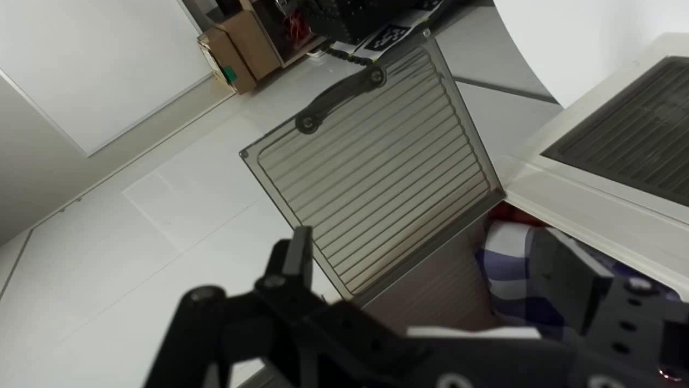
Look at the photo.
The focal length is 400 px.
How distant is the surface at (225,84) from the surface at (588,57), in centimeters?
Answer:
about 234.9 cm
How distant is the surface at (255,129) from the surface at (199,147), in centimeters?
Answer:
about 34.4 cm
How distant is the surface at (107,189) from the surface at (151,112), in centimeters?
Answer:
about 67.5 cm
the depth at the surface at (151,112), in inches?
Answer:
about 106.6 in
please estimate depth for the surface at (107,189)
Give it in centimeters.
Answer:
about 229.1 cm
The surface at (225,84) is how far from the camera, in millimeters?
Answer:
about 2611 mm
